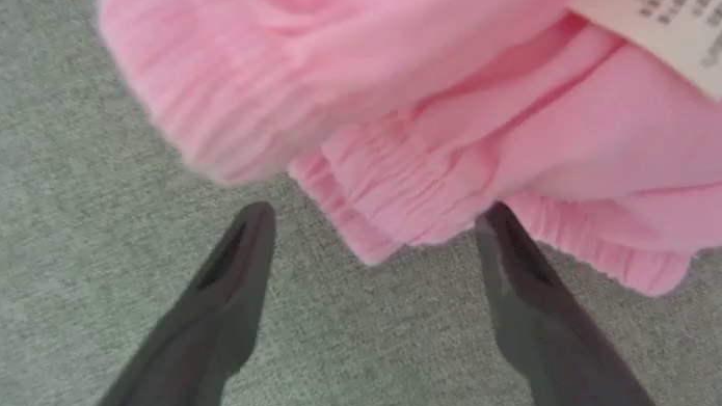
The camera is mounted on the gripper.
distance camera the point at (204, 341)
In mm, please. Roughly is fine. Reply in plain English. It's 76 millimeters away.
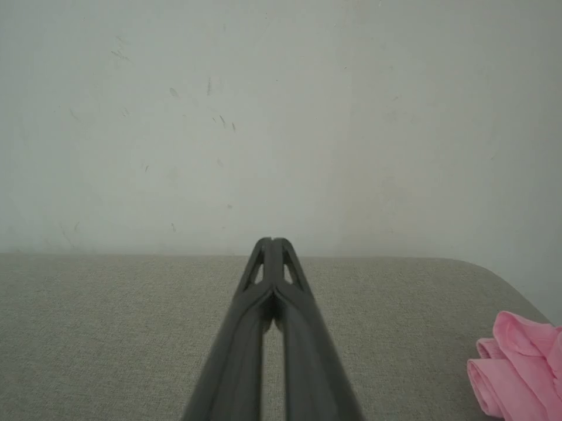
distance camera the point at (531, 144)
In mm, please. Roughly is fine. Reply in plain English. It's 481 millimeters away.
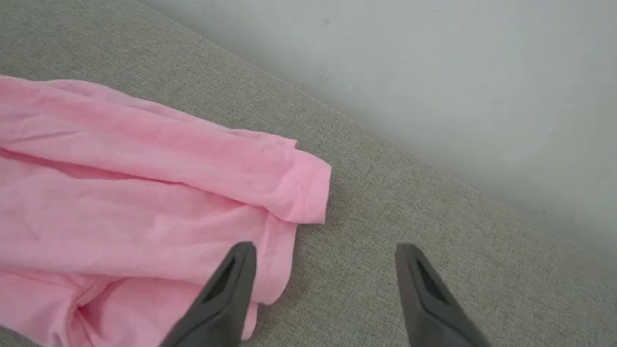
distance camera the point at (119, 143)
In mm, please. Roughly is fine. Reply in plain English. It's 218 millimeters away.
